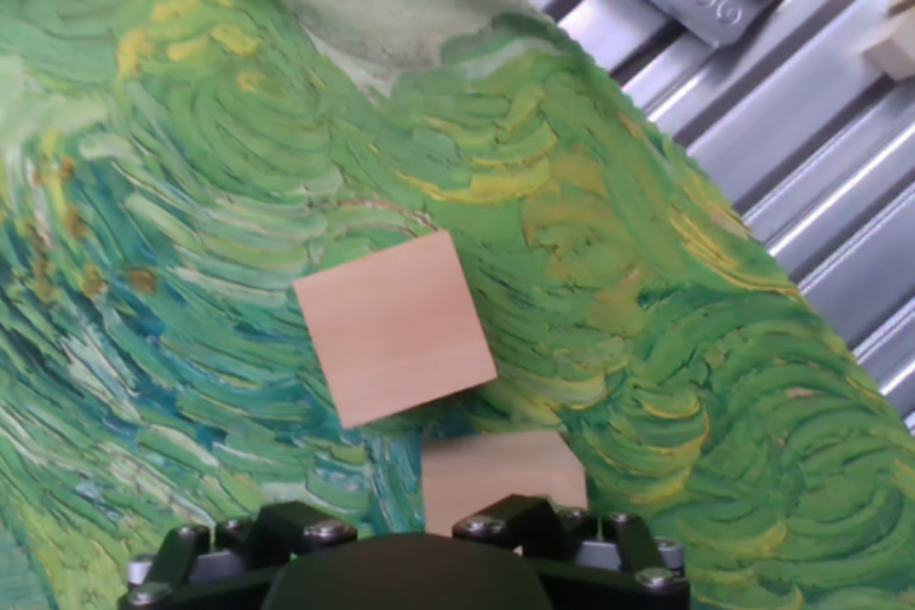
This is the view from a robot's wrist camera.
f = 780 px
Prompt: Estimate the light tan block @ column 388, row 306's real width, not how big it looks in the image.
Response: about 60 mm

